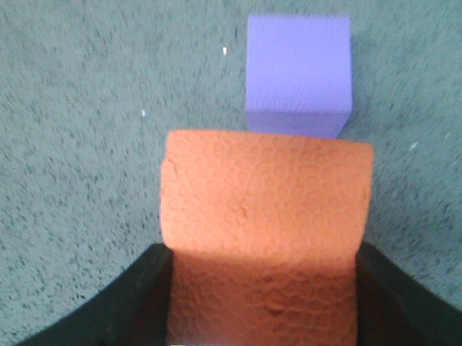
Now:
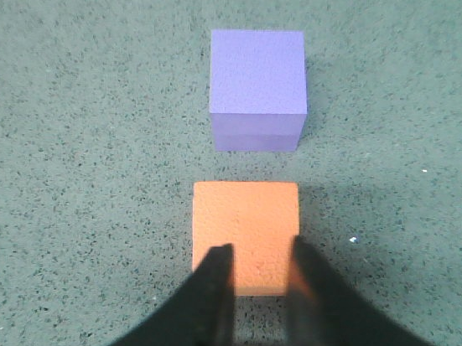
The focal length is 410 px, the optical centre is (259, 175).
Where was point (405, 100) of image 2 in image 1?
[458, 85]
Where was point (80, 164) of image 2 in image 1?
[111, 151]
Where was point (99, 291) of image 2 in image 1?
hidden
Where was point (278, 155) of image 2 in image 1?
hidden
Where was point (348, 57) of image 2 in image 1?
[396, 35]
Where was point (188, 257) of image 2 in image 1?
hidden
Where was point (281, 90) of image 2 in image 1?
[325, 81]
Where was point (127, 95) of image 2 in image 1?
[159, 79]
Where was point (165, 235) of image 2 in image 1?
hidden
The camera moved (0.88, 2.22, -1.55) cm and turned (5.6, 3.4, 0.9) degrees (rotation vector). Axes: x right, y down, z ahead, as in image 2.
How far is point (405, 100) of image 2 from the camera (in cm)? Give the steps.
Match in image 1: (458, 85)
Lens distortion: small
Without the rotation = (458, 85) rotated by (-5.6, -3.4, -0.9) degrees = (425, 125)
Parallax in y = 125 - 100 = 25 px
Pixels from centre = 125 - 175 = -50 px
Depth = (focal length · move down - pixels from centre · move ahead) / parallax = (410 · 2.22 - (-50) · (-1.55)) / 25 = (910.2 - 77.5) / 25 = 832.7 / 25 = 33.3 cm
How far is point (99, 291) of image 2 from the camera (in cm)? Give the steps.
Match in image 1: hidden, so can't triangulate
Depth by eye ≈ 27.1 cm
